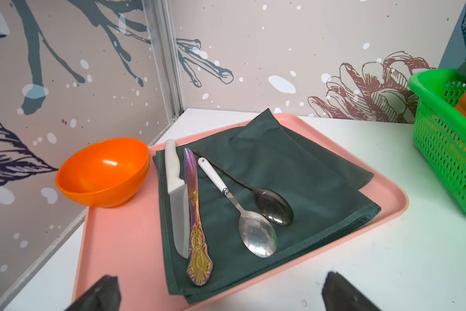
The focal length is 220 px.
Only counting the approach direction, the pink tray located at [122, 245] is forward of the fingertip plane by 120 mm.
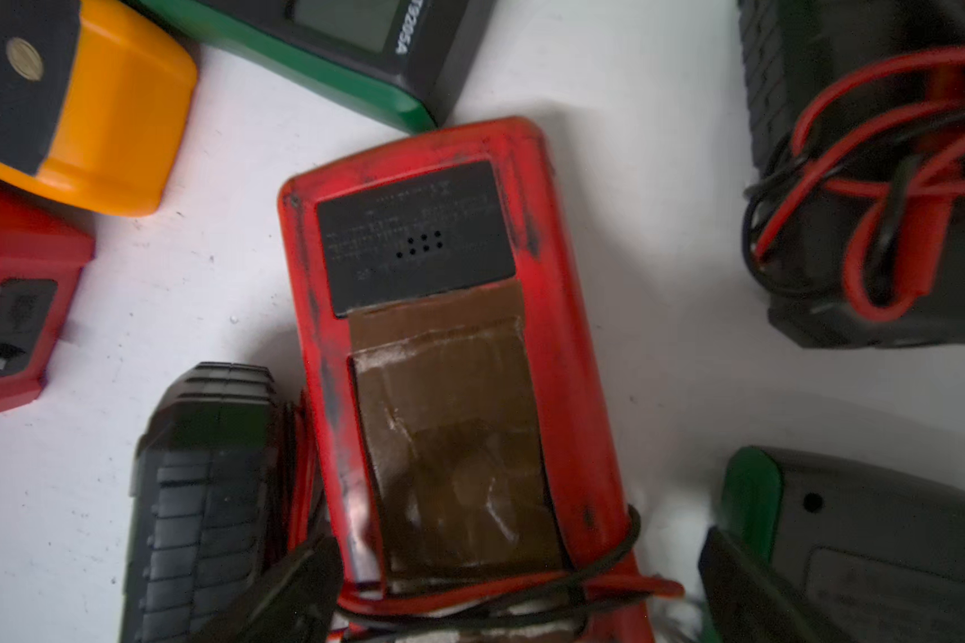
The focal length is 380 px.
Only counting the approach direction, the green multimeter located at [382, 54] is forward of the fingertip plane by 77 mm.
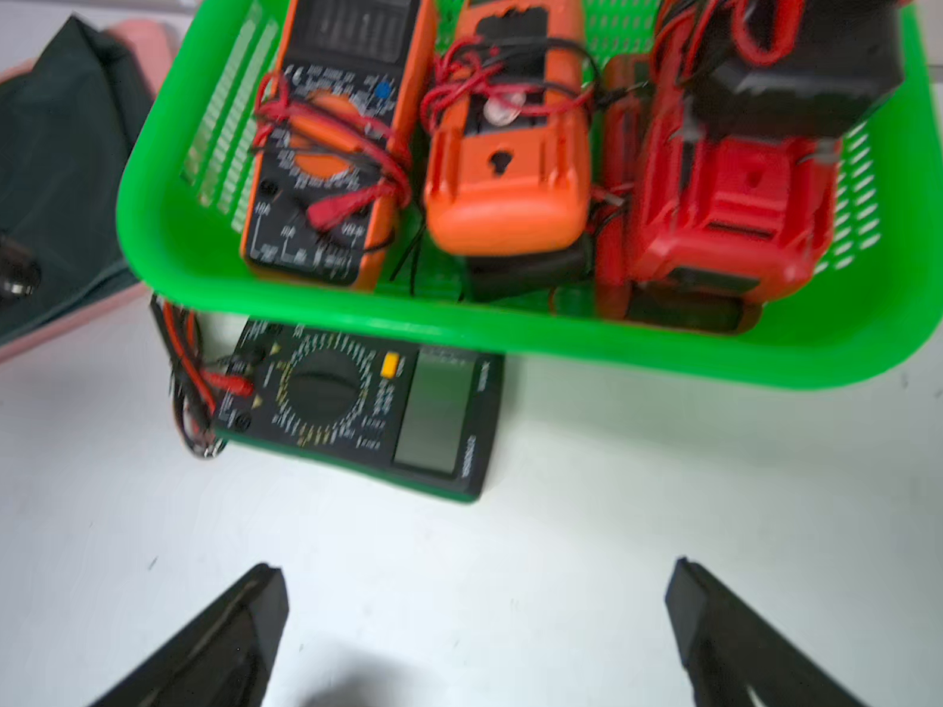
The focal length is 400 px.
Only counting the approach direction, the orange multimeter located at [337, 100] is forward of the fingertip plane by 188 mm.
